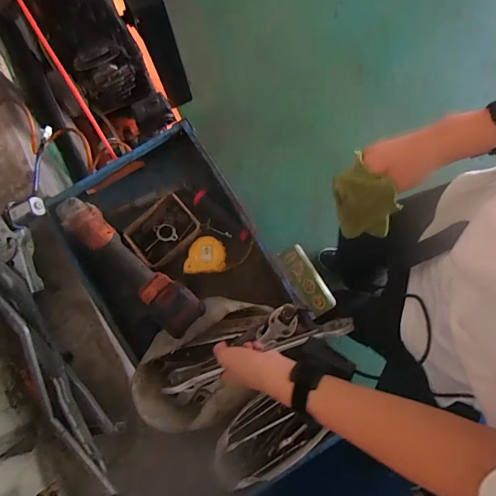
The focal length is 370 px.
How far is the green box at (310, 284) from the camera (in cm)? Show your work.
Endpoints: (284, 250), (325, 313)
Actual span ≈ 18.4 cm
Apparent span = √((325 - 284)² + (313 - 250)²) = 75 px
Depth = focal length × actual span / apparent span = 370 × 18.4 / 75 = 90.8 cm
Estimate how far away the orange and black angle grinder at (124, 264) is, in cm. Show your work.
Endpoints: (57, 205), (191, 325)
Actual span ≈ 33.3 cm
Apparent span = √((191 - 57)² + (325 - 205)²) = 180 px
Depth = focal length × actual span / apparent span = 370 × 33.3 / 180 = 68.4 cm
